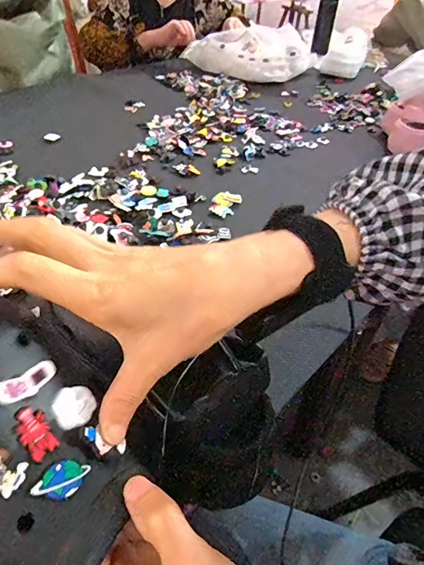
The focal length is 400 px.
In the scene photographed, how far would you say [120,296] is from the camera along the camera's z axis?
20.8cm

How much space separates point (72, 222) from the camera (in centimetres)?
58.2

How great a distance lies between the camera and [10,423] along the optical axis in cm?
20.2

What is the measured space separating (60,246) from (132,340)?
0.07 metres

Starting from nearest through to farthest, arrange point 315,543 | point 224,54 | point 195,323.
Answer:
point 195,323 < point 315,543 < point 224,54

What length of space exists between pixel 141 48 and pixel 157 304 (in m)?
1.23

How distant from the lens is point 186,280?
21.0cm

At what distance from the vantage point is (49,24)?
3.263 ft

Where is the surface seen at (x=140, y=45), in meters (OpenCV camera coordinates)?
(-0.212, -0.705, 1.187)

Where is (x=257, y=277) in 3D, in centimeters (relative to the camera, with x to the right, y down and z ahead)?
(2.5, -0.3, 21.5)

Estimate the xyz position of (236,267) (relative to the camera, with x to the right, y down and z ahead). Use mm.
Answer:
(13, -8, 214)

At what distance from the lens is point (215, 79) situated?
111.6cm

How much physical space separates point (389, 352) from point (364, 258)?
614 millimetres

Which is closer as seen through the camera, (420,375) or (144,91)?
(420,375)

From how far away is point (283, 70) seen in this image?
1.13 m

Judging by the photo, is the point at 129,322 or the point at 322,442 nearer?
the point at 129,322

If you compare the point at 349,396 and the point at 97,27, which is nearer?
the point at 349,396

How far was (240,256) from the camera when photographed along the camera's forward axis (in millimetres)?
217

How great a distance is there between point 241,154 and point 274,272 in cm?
61.1

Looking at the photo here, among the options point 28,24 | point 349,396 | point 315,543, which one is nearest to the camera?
point 315,543

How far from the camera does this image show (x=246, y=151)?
2.559 feet

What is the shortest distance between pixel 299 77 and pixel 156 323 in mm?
1193

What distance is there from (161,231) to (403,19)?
133.7 centimetres
